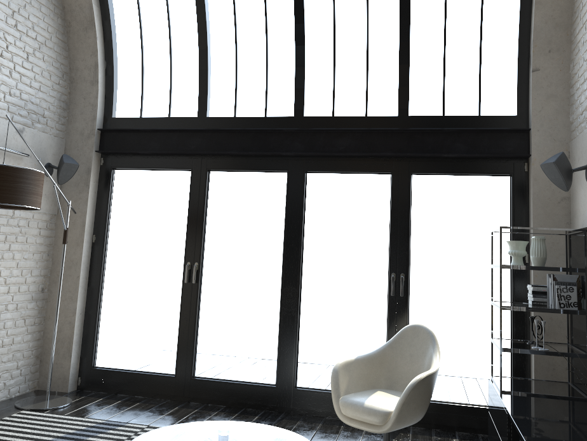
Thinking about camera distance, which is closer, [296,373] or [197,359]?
[296,373]

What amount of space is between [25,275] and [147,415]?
1.79m

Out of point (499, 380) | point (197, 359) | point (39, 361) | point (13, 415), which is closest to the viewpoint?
point (499, 380)

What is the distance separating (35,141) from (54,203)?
27.1 inches

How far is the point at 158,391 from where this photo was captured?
560cm

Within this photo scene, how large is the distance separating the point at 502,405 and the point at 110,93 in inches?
186

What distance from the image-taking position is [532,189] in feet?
15.8

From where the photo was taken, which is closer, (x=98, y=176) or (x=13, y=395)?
(x=13, y=395)

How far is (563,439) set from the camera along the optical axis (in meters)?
2.97

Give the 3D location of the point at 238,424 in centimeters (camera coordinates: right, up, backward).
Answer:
(-36, -133, -381)

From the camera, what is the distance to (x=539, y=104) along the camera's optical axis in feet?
15.9

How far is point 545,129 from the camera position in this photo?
4833 mm

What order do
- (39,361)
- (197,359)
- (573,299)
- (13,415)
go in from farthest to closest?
(197,359) > (39,361) > (13,415) > (573,299)

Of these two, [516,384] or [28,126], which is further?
[28,126]

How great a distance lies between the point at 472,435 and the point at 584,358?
1.32 metres

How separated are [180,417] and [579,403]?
124 inches

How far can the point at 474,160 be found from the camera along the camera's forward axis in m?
5.09

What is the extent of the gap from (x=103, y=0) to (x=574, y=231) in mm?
4960

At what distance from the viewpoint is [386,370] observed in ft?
14.7

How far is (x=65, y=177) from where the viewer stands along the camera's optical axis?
5.58 m

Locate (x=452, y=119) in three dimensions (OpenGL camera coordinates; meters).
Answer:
(1.48, 0.94, -5.14)

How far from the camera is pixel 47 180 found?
5.66m

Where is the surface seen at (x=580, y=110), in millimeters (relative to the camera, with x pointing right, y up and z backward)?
(2318, 884, -4435)
